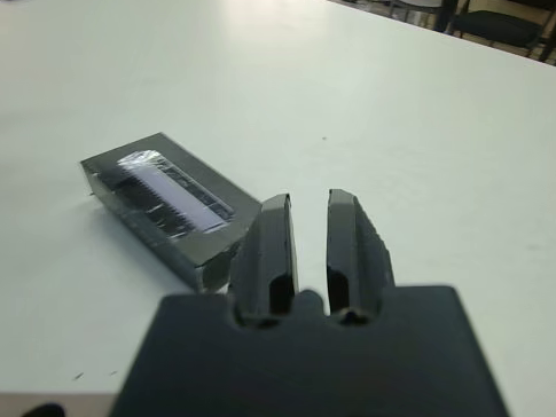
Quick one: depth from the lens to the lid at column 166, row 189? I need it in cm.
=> 21.5 centimeters
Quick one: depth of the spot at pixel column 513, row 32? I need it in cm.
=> 176.9 centimeters
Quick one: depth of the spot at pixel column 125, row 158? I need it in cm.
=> 23.6 centimeters
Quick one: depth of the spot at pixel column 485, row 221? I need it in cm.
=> 22.6 centimeters
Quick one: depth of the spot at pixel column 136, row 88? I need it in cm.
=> 37.7 centimeters
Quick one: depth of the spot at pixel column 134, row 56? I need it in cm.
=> 44.5 centimeters
